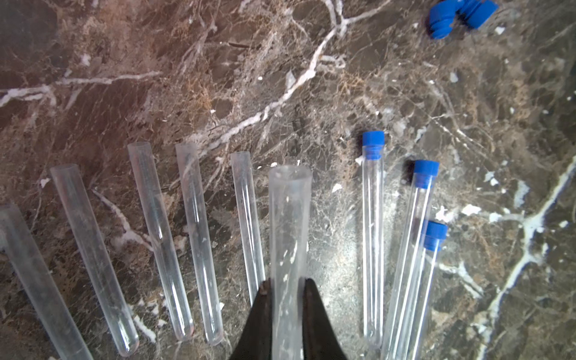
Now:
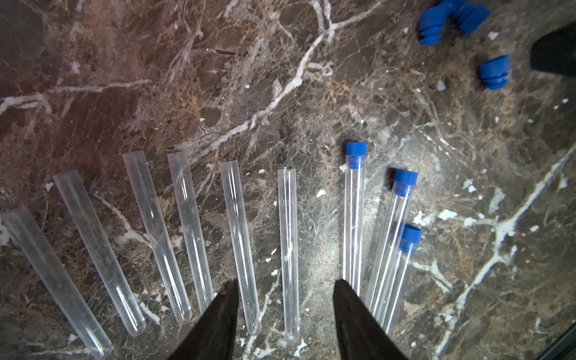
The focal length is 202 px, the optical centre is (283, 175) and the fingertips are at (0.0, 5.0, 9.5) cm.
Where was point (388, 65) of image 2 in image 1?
[401, 58]
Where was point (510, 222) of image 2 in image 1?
[537, 217]
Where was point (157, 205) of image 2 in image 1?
[161, 202]
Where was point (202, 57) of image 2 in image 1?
[216, 50]
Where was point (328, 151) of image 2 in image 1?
[343, 143]
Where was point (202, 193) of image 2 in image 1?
[209, 188]
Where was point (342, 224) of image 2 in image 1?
[361, 222]
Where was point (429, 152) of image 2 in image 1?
[447, 144]
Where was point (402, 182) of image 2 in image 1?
[423, 172]
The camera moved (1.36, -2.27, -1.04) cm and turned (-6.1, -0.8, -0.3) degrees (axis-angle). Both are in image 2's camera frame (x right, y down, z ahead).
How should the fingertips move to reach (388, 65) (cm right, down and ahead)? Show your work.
Same point in image 1: (401, 58)
Lens distortion: small
Corrected for the turn = (401, 58) rotated by (6.1, 0.8, 0.3) degrees = (414, 27)
Disparity in y = 27 - 65 = -38 px
Pixels from centre = 27 - 175 = -148 px
Depth = (focal length · move down - pixels from centre · move ahead) / disparity = (202 · (-2.27) - (-148) · (-1.04)) / (-38) = (-458.54 - 153.92) / (-38) = -612.46 / (-38) = 16.1 cm
Right of the camera ≈ 8.4 cm
Down from the camera ≈ -8.2 cm
From the fingertips = (right, down, depth) - fingertips = (8.4, -8.2, 16.1) - (0.0, 5.0, 9.5) = (8.4, -13.2, 6.6) cm
Between the fingers? no
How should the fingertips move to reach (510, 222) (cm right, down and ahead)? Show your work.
Same point in image 1: (537, 217)
Lens distortion: small
Corrected for the turn = (537, 217) rotated by (6.1, 0.8, 0.3) degrees = (540, 197)
Disparity in x = 540 - 510 = 30 px
Pixels from centre = 540 - 283 = 257 px
Depth = (focal length · move right - pixels from centre · move ahead) / disparity = (202 · 1.36 - 257 · (-1.04)) / 30 = (274.72 - (-267.28)) / 30 = 542 / 30 = 18.1 cm
Right of the camera ≈ 20.4 cm
Down from the camera ≈ 4.0 cm
From the fingertips = (right, down, depth) - fingertips = (20.4, 4.0, 18.1) - (0.0, 5.0, 9.5) = (20.4, -1.0, 8.6) cm
Between the fingers? no
